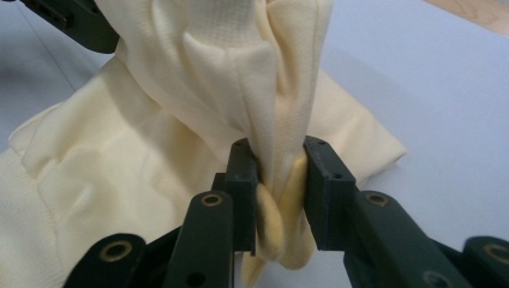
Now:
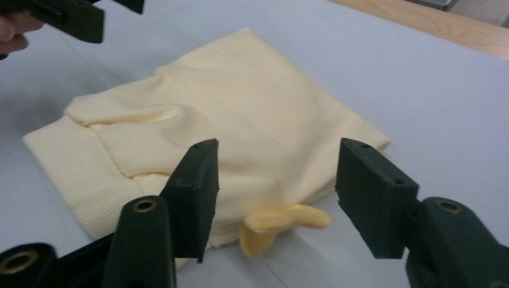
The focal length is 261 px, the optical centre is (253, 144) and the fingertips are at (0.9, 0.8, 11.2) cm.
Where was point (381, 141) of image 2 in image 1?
[395, 149]
